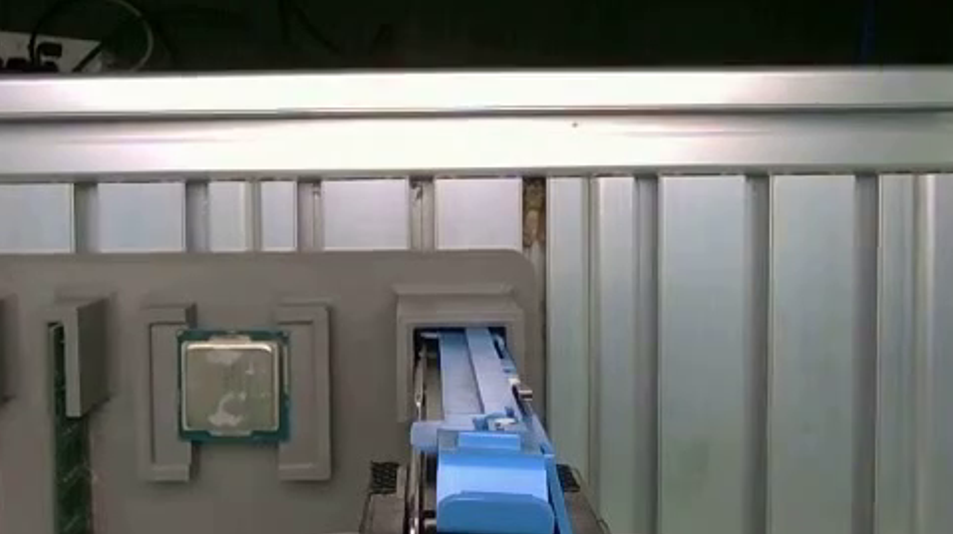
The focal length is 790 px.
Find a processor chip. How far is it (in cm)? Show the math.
Position in the image: (230, 385)
Endpoints: (178, 386), (288, 386)
Span in the image = 288 - 178 = 110 px
Real span ~ 3.7 cm
Distance = focal length * real span / span in the image = 790 * 3.7 / 110 = 26.6 cm
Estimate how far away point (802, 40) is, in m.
1.128
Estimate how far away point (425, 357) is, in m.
0.230
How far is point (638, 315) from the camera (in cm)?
28.4
